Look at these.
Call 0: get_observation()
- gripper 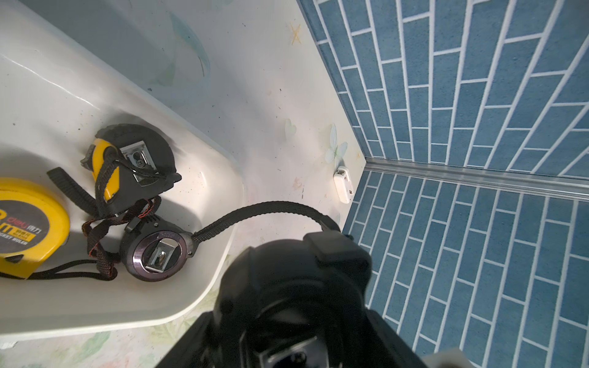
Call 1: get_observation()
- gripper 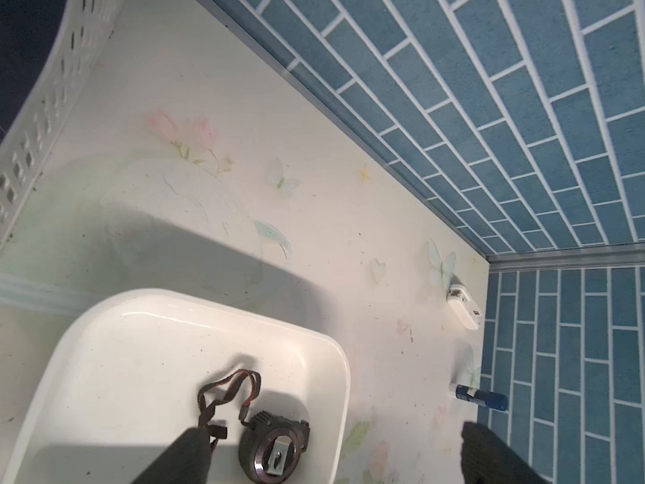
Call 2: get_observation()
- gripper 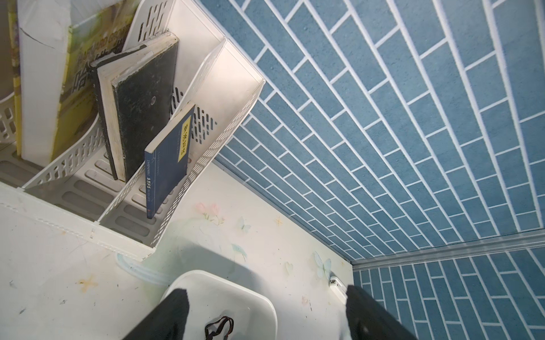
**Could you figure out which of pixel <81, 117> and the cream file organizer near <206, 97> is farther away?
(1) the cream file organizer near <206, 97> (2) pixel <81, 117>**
1

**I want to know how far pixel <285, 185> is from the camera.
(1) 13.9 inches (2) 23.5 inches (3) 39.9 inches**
2

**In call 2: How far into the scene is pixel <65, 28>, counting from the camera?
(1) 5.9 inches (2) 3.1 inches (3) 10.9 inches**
1

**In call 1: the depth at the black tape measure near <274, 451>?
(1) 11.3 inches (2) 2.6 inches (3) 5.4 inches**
1

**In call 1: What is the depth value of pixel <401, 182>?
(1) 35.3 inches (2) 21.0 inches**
2

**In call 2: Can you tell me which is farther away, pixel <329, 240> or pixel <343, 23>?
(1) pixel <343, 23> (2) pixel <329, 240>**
2

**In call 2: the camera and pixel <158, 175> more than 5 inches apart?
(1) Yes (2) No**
1

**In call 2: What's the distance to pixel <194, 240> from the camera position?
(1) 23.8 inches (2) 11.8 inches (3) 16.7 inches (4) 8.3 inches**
3

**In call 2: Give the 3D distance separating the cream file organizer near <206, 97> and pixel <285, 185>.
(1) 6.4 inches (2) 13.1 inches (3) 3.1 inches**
2

